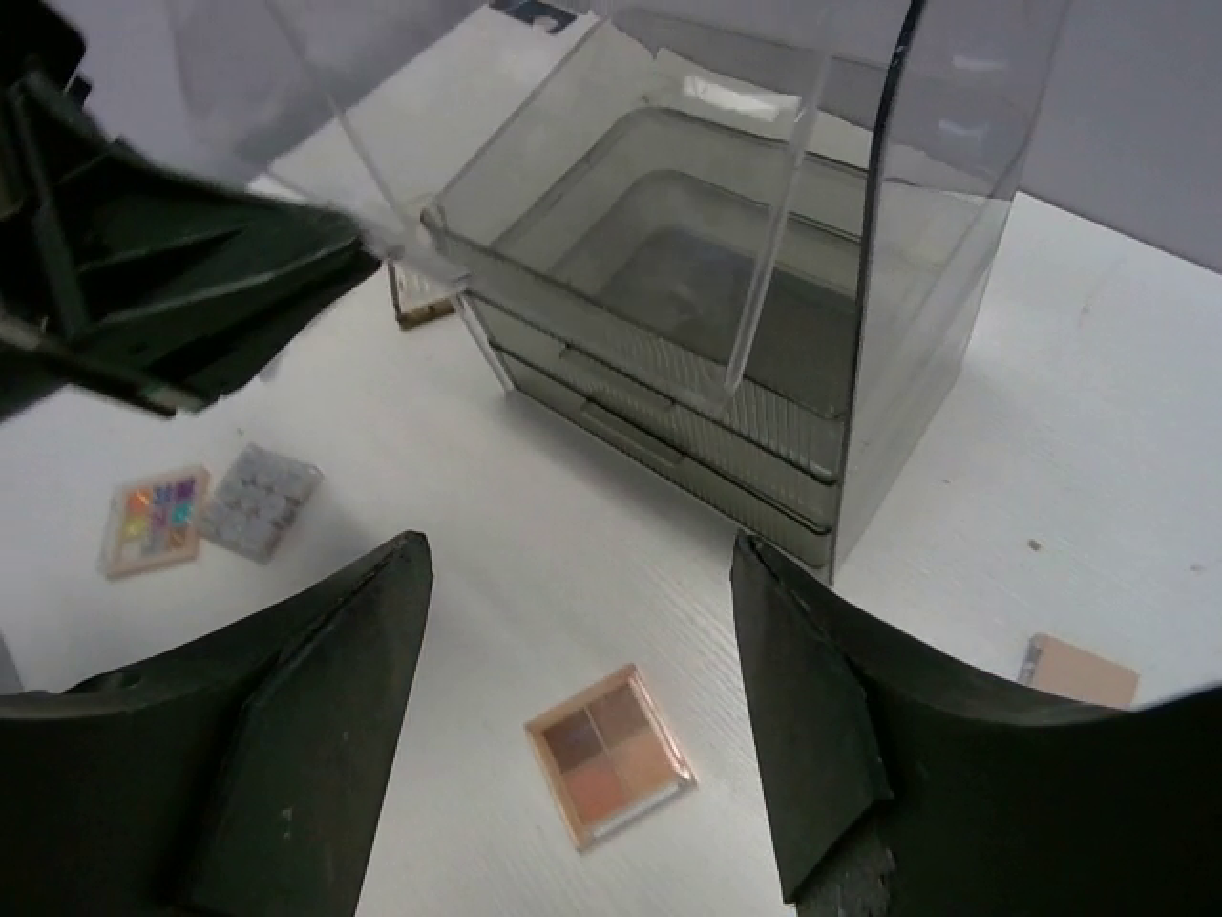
Teleop here, how wide is the peach palette @ (613, 763) so I can set the jaws? No need to be exact. Write numbers in words.
Answer:
Six centimetres
